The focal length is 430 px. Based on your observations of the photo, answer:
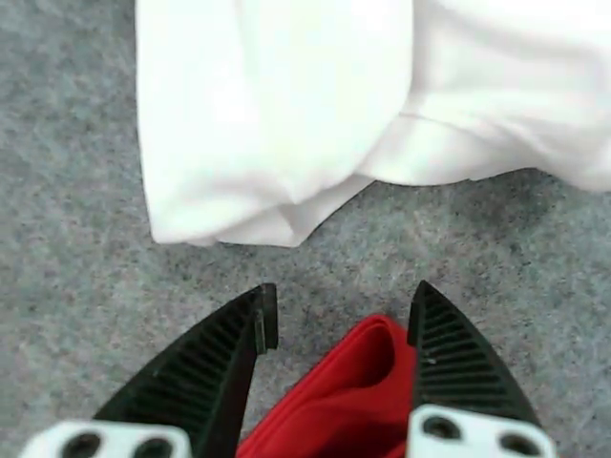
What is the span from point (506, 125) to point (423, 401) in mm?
66

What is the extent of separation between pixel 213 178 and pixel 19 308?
3.48 inches

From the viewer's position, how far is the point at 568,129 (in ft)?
0.320

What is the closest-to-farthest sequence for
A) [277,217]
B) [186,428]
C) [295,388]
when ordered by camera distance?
[186,428] → [277,217] → [295,388]

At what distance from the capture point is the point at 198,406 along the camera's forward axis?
0.279 feet

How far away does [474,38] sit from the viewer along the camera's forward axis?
0.104 meters

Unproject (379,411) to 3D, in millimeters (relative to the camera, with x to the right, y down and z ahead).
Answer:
(26, 58, 136)

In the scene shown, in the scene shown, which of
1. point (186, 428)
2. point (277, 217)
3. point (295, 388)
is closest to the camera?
point (186, 428)

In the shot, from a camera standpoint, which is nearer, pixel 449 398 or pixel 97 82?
pixel 449 398

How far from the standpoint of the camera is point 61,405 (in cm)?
14.1

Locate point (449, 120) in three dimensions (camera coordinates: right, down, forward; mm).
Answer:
(39, -27, 111)

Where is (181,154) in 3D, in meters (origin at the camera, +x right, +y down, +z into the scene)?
(-0.024, -0.015, 0.090)

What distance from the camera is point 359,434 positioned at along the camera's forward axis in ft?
0.450

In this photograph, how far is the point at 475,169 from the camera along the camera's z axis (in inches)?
4.56

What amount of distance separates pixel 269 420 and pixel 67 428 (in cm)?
7.6

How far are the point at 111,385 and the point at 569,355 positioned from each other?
0.155m

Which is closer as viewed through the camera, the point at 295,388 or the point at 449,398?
the point at 449,398

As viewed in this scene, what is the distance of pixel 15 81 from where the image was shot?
12.5 cm

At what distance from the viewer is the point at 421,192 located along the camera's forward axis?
0.454 ft

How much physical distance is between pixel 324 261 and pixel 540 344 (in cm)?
8.1

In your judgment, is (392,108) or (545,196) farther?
(545,196)

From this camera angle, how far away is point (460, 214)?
0.141 m

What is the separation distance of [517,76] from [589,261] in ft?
0.264
